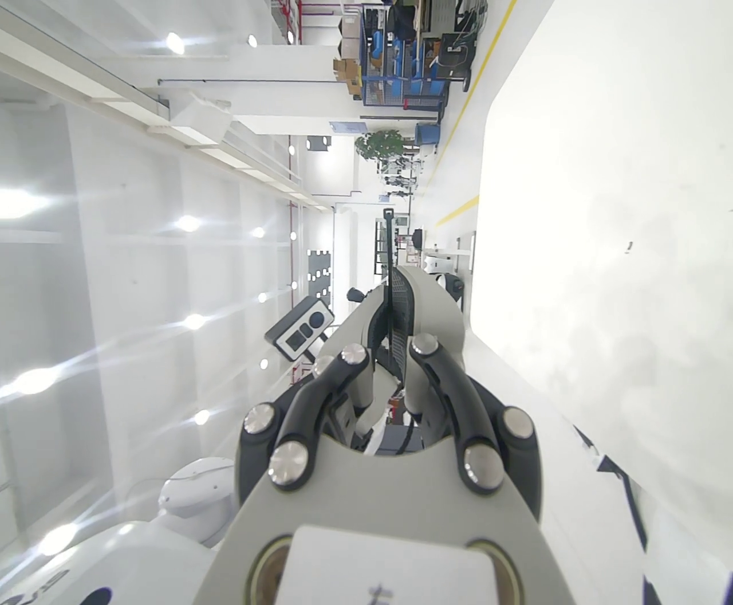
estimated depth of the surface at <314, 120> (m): 4.40
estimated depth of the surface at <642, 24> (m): 0.24
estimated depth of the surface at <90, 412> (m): 3.07
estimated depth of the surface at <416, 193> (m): 6.42
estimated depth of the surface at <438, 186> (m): 4.73
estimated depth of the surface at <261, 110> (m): 4.21
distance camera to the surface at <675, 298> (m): 0.20
